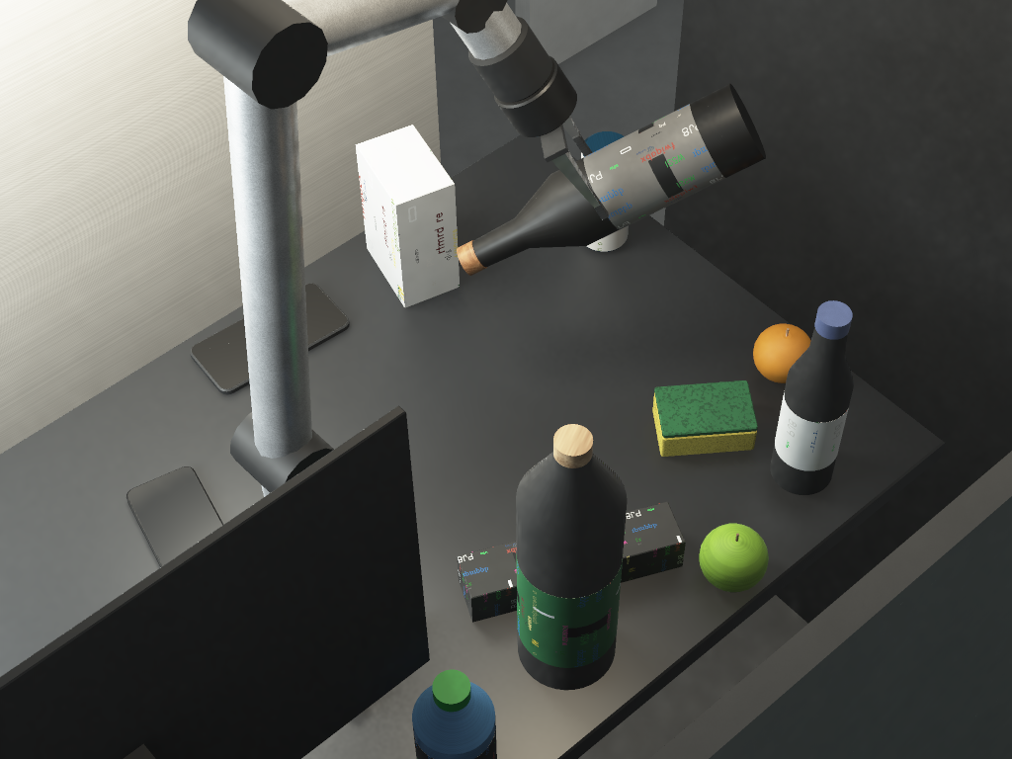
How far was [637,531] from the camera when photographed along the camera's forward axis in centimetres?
153.6

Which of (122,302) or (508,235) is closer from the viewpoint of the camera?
(508,235)

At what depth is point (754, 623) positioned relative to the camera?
8.549ft

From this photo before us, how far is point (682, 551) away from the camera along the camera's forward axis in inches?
60.65

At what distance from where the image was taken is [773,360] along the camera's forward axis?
1660mm

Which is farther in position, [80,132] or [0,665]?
[80,132]

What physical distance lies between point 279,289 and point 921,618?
54.9 centimetres

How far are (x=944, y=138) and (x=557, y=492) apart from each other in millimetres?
746

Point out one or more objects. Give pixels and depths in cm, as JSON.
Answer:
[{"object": "box", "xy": [409, 214], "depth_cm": 166.4}]

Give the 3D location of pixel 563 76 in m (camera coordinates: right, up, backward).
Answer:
(0.051, 0.266, -1.476)

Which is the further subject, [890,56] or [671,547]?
[890,56]

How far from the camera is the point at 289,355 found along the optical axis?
1.331 metres

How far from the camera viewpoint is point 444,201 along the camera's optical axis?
1.674 metres

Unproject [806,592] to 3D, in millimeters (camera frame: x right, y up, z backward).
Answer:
(458, -324, -2555)

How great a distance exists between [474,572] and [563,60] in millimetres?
2091

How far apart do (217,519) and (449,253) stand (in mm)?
368

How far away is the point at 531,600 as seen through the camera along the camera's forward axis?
4.565 feet

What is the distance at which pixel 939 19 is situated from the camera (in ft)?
5.591
